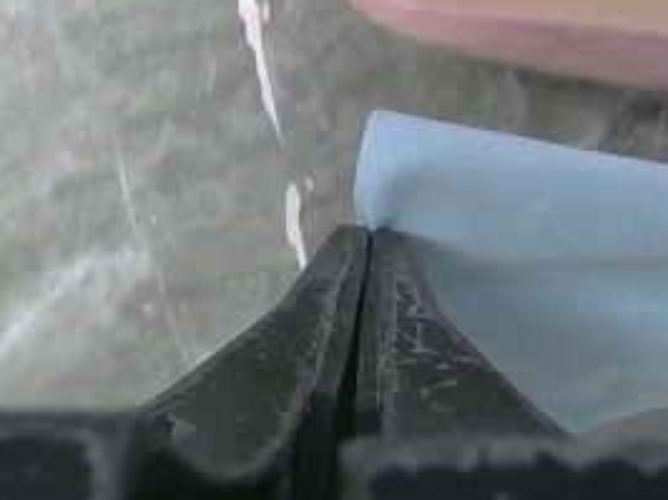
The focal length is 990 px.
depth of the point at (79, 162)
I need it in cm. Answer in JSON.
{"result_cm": 22.5}

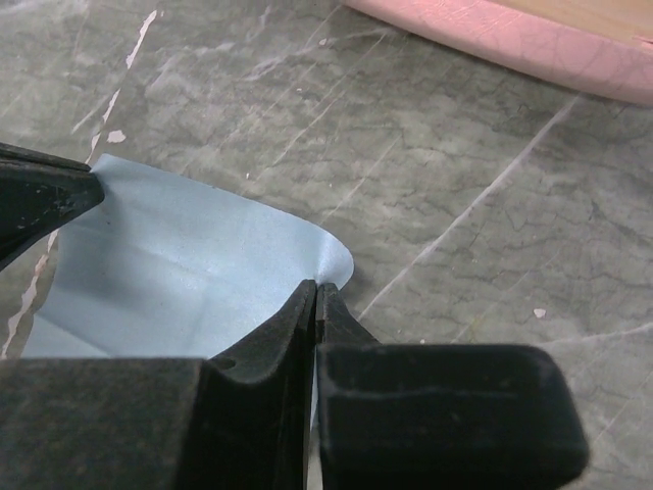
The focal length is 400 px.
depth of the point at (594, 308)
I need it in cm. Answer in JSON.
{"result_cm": 15.8}

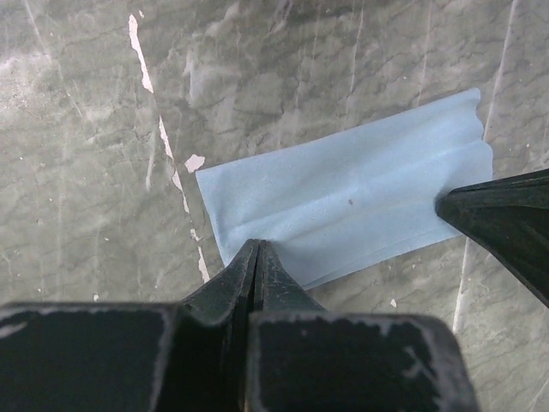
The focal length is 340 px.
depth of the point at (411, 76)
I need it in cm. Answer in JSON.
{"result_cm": 15.6}

